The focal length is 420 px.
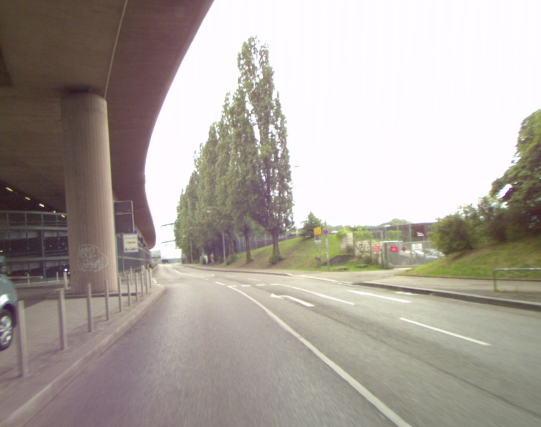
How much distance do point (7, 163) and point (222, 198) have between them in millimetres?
31454

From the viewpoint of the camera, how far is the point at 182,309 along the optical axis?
13.0m

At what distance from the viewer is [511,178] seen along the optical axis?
18.5 metres

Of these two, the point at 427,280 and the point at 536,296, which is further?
the point at 427,280

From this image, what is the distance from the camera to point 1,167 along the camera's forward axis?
94.9ft

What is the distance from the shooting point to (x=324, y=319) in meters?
10.9

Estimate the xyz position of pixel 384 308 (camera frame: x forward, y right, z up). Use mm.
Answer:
(12906, 3276, -2885)

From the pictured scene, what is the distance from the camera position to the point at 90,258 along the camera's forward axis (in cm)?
1666

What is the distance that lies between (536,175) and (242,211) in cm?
3184

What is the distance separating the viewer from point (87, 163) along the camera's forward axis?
56.0 feet

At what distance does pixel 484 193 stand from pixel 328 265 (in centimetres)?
1792

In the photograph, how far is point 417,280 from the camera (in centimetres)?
2117

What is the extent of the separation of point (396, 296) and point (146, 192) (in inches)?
1867

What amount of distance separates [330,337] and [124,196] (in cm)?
5496

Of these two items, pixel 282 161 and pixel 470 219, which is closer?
pixel 470 219

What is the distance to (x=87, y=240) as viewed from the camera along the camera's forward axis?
1672 cm

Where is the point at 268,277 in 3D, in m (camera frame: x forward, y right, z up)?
(30.39, -0.40, -4.74)

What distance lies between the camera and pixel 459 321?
10.4 meters

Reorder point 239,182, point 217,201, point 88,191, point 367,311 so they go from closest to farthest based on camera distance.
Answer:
1. point 367,311
2. point 88,191
3. point 239,182
4. point 217,201

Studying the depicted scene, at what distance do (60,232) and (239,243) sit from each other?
42.1 metres

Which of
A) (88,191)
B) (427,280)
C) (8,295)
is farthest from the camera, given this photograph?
(427,280)

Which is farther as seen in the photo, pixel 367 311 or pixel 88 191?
pixel 88 191

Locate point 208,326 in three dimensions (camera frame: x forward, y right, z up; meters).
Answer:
(9.71, -1.53, -2.70)
